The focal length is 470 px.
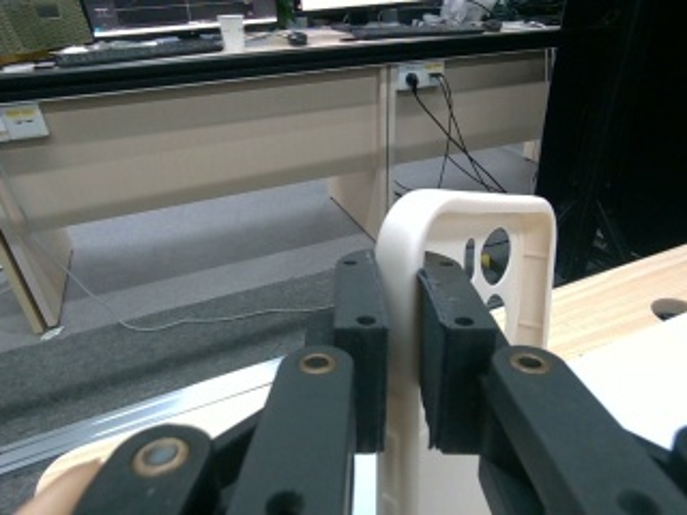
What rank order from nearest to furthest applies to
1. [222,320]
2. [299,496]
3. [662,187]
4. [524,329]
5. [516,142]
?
[299,496] → [524,329] → [662,187] → [222,320] → [516,142]

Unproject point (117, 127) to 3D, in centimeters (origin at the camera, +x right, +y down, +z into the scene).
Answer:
(-61.2, -35.2, 126.3)

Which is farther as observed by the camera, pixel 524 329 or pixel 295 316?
pixel 295 316

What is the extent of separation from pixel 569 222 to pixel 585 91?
397mm

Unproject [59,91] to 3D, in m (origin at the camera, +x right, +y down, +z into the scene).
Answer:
(-0.494, -0.289, 0.811)

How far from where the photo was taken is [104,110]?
1230mm

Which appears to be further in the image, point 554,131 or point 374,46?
point 554,131

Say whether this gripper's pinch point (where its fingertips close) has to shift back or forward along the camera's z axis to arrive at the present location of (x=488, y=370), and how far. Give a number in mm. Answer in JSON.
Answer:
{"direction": "back", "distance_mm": 38}

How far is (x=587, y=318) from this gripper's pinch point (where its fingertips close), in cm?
39.2

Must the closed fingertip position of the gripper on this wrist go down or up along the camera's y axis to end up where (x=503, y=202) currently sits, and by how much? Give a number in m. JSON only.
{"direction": "up", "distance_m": 0.023}

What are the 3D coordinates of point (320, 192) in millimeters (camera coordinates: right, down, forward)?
(-110, -321, 2284)

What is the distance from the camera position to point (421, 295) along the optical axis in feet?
0.316

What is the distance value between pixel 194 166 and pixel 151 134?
0.489ft

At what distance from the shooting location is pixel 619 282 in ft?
1.579

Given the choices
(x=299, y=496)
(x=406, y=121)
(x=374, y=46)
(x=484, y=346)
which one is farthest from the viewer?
(x=406, y=121)

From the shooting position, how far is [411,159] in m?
1.675

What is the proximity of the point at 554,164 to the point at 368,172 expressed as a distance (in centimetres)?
65.9

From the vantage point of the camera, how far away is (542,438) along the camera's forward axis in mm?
54

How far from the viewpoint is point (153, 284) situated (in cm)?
166.0

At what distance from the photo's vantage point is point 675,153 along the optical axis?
117.0 cm

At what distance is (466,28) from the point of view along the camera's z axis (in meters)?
1.560

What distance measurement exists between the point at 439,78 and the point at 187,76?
91.0 centimetres

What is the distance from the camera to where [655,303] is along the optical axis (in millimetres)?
448

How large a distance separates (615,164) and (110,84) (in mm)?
1300

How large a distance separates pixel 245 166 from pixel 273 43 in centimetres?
37.1

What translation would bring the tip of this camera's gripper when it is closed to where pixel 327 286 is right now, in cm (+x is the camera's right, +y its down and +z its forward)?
(-6.8, 9.4, 150.2)
